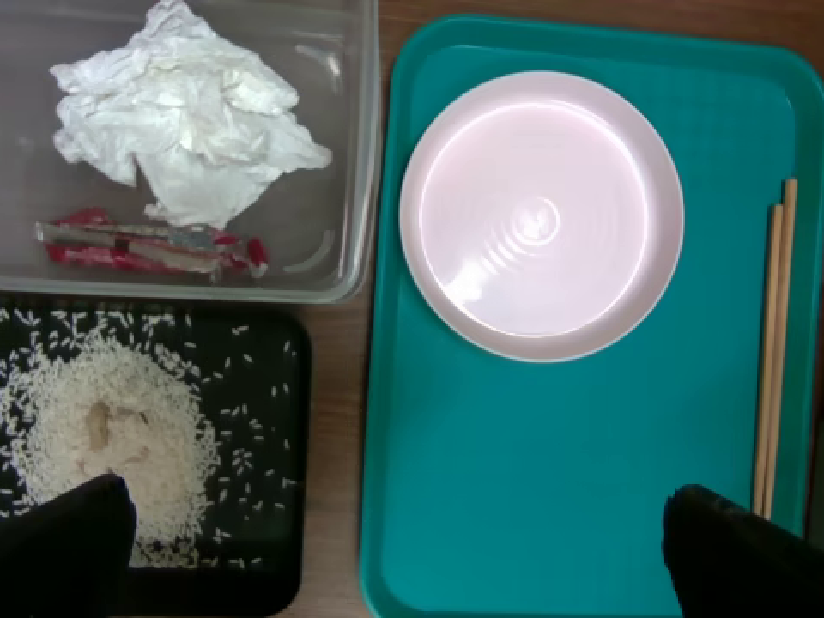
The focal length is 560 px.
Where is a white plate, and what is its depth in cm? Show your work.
Position in the image: (543, 191)
Opposite edges: (541, 72), (541, 359)
Size in pixels = 359 - 72 = 287 px
Real size ≈ 18.7 cm
Distance from the camera = focal length × real size / size in pixels = 560 × 18.7 / 287 = 36.5 cm
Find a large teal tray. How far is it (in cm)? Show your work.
Position in the image: (531, 457)
Opposite edges: (375, 312), (814, 344)
Size in pixels = √((814 - 375)² + (344 - 312)²) = 440 px
Real size ≈ 30.4 cm
Distance from the camera = focal length × real size / size in pixels = 560 × 30.4 / 440 = 38.7 cm
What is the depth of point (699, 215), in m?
0.39
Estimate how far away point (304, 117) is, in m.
0.36
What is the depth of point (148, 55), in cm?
31.8
